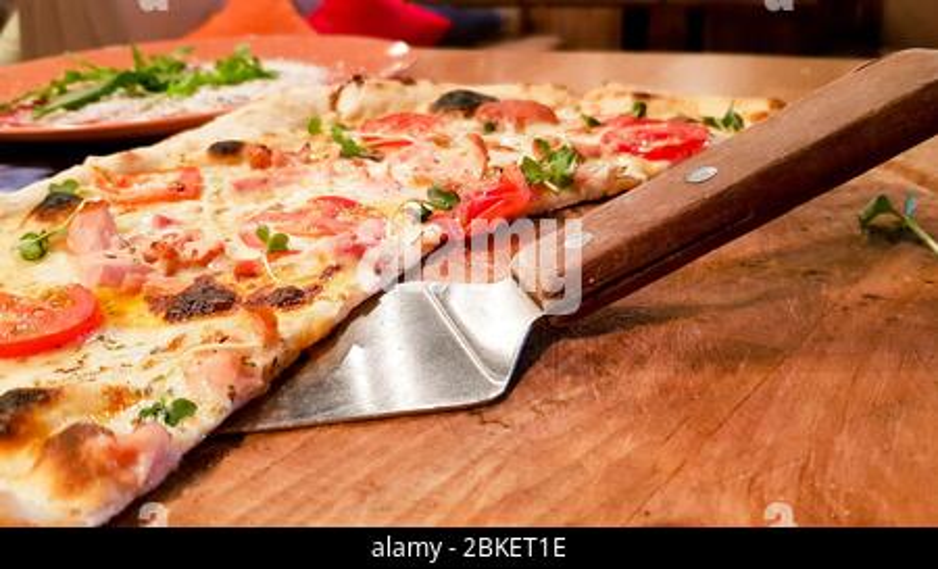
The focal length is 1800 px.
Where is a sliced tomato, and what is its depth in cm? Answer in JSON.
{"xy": [655, 138], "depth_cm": 80.0}
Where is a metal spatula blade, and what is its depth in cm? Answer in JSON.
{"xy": [403, 359], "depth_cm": 60.7}
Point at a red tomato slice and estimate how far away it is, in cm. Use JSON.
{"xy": [151, 186], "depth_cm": 76.0}
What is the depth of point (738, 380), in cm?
59.5
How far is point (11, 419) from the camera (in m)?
0.560
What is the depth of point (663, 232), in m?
0.610
